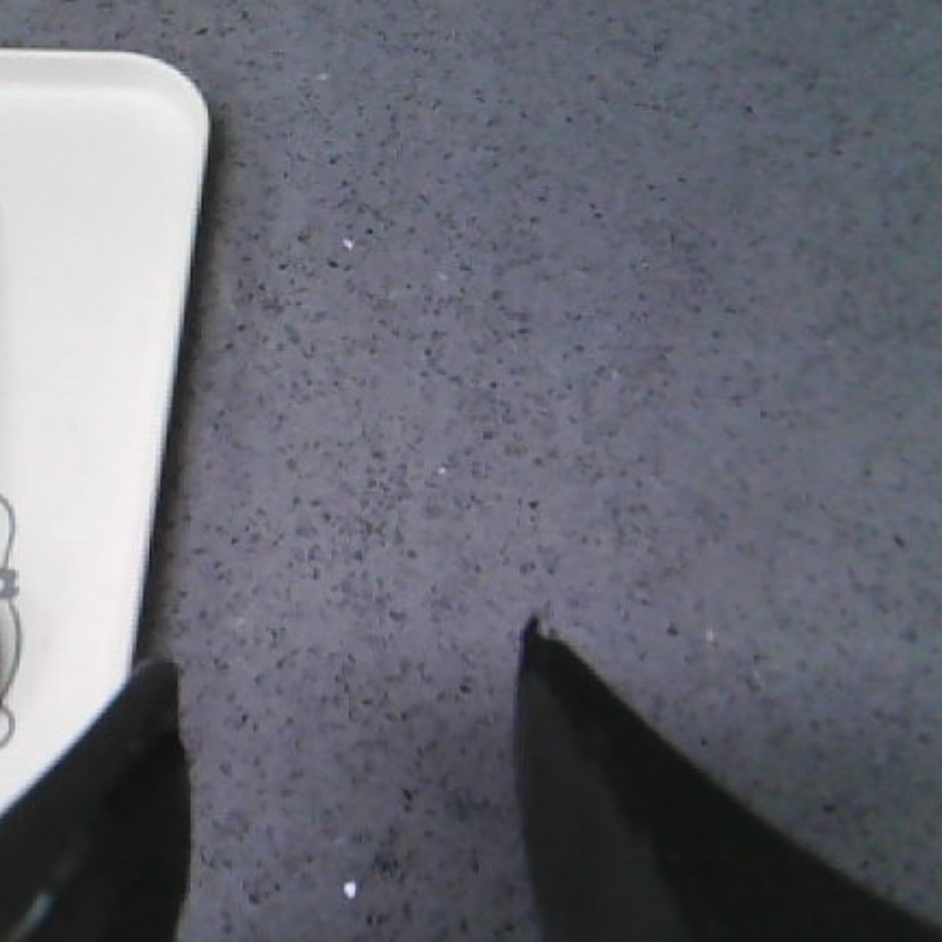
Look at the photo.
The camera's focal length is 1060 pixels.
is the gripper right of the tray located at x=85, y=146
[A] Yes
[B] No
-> A
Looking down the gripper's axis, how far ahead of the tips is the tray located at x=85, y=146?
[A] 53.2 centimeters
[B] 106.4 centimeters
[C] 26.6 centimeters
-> C
